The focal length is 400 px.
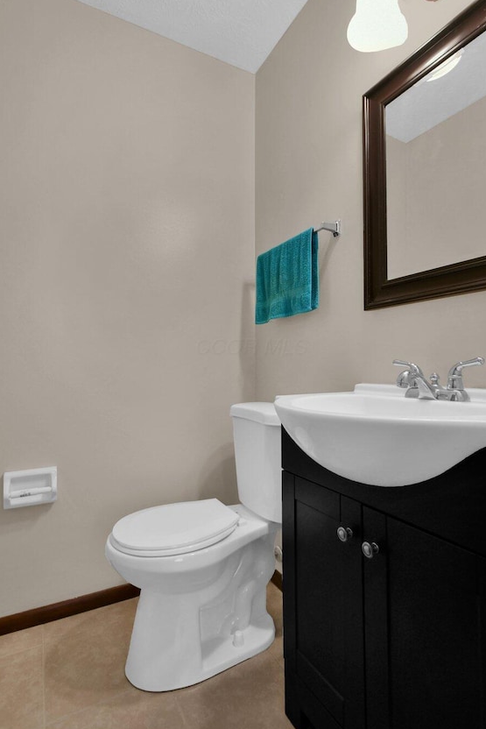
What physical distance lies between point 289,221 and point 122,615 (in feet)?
5.83

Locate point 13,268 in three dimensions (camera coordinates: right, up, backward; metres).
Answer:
(-0.88, 0.37, -1.55)

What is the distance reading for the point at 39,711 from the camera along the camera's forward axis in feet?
3.95

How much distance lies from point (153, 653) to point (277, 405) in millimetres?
928

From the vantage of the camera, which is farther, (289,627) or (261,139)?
(261,139)

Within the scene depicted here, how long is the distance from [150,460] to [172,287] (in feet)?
2.56

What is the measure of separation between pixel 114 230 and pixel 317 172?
89 centimetres

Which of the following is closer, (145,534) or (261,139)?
(145,534)

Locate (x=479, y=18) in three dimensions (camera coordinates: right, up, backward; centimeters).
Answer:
(60, 88, -98)

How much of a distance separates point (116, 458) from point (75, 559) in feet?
1.35

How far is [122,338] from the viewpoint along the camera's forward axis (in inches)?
68.7

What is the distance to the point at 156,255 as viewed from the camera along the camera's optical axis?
1806 millimetres

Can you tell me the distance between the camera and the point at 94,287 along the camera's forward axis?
169cm

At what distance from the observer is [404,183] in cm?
121

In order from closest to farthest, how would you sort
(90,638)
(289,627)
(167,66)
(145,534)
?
(289,627)
(145,534)
(90,638)
(167,66)

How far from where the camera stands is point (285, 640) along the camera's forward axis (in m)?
1.10

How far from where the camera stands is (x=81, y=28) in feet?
5.46

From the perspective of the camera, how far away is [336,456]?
74 cm

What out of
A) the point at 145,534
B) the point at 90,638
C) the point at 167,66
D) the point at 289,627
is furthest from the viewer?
the point at 167,66

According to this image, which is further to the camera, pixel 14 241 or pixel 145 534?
pixel 14 241

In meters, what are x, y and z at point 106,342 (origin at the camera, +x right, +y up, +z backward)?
(-0.58, 0.10, -1.72)

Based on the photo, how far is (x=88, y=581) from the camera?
5.56 ft

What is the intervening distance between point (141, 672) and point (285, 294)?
1370 mm
